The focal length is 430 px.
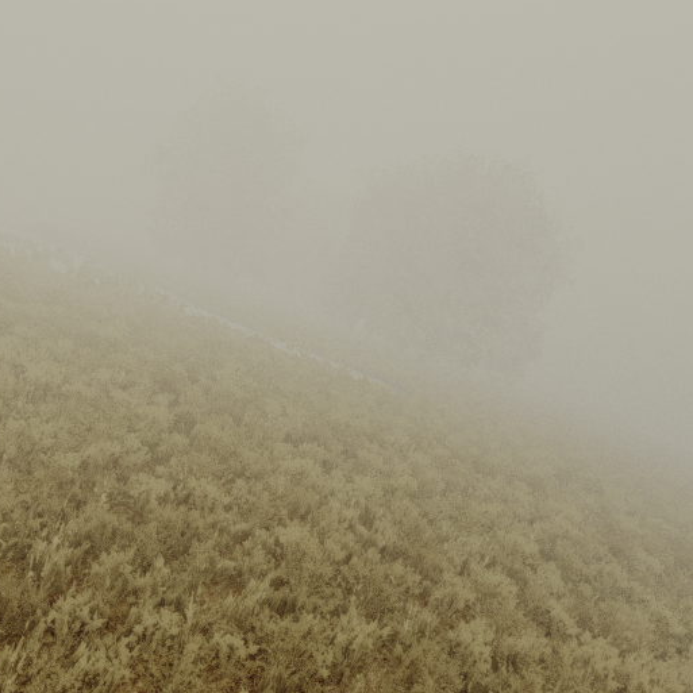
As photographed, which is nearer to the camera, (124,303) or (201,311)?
(124,303)

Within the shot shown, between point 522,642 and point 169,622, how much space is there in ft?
12.3

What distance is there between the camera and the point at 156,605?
3.98 meters

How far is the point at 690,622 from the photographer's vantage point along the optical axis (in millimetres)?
6649

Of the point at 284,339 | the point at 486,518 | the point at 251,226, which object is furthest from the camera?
the point at 251,226

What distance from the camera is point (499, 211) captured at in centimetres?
3305

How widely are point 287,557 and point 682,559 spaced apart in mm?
9663

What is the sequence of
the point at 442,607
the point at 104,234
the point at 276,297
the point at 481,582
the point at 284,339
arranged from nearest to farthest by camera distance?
the point at 442,607 → the point at 481,582 → the point at 284,339 → the point at 276,297 → the point at 104,234

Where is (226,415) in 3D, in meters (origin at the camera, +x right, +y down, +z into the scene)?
(-2.47, 1.42, 8.85)

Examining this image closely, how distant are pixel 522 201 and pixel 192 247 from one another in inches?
1191

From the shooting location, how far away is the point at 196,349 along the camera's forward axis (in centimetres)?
1316

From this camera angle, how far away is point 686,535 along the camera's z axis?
11.1 meters

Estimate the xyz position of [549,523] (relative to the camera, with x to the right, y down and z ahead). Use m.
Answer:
(4.08, 3.56, 8.56)

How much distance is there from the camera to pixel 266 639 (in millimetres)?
3799

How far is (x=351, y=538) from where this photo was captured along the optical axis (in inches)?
237

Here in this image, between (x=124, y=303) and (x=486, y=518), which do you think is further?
(x=124, y=303)

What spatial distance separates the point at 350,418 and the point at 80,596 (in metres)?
8.41

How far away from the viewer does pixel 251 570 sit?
15.9ft

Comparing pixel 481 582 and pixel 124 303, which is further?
pixel 124 303
